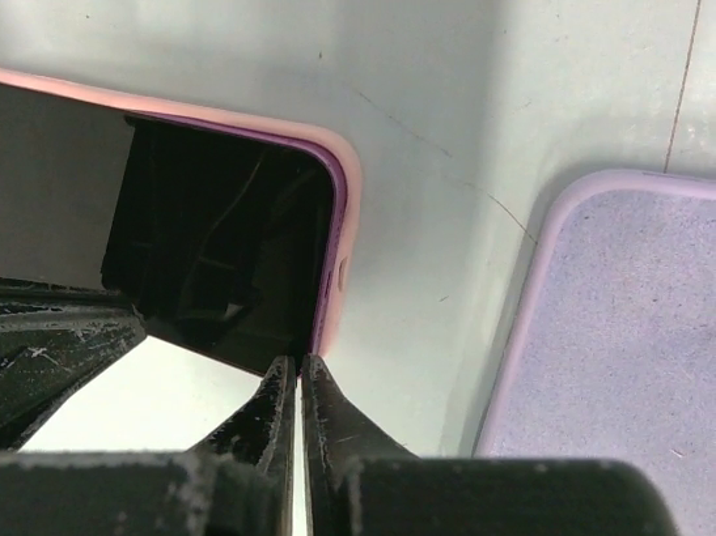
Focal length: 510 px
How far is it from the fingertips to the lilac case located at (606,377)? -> 3.3 inches
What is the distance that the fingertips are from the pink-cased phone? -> 2.5 inches
